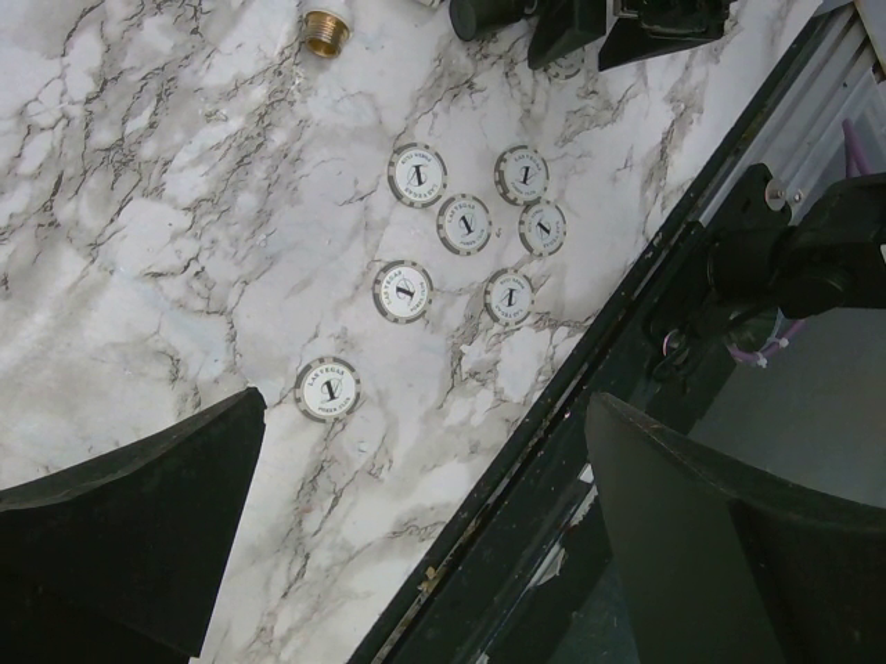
Query: how far sideways is the small brass fitting at pixel (324, 35) from the tool tip
In mm, please. No need to be exact.
Result: Maybe 59 mm left.
Query: What advance is still needed to bring the fingertips level with the small brass fitting at pixel (324, 35)? In mm, please. No need to be exact.
Result: Looks like 229 mm.
